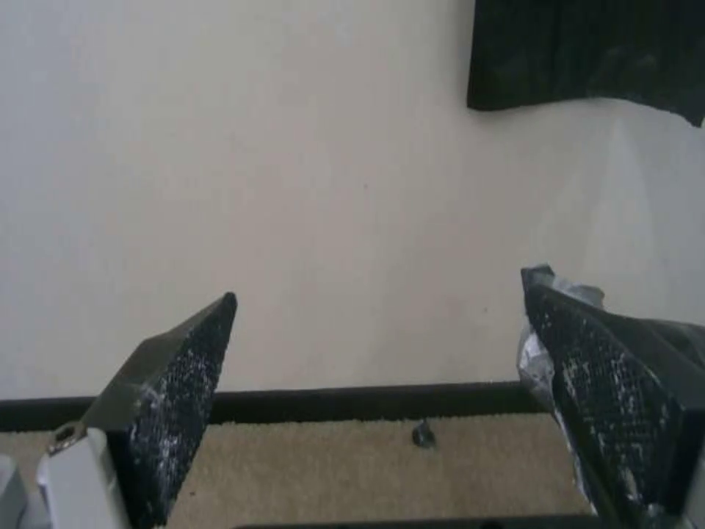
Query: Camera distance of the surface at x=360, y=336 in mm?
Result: 593
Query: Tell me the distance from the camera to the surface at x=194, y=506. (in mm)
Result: 547
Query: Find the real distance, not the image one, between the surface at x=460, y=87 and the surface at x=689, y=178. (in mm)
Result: 356
